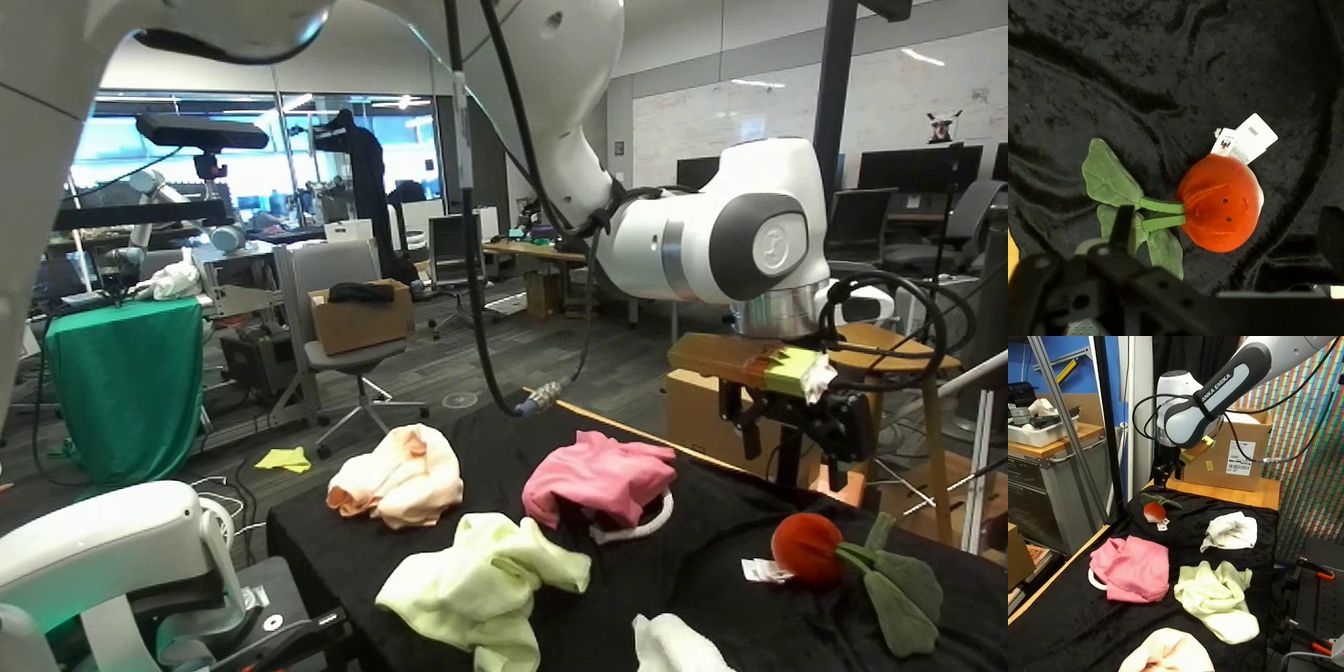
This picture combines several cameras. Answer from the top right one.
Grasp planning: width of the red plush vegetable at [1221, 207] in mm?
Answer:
Approx. 71mm.
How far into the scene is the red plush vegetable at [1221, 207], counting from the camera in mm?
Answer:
Approx. 272mm.
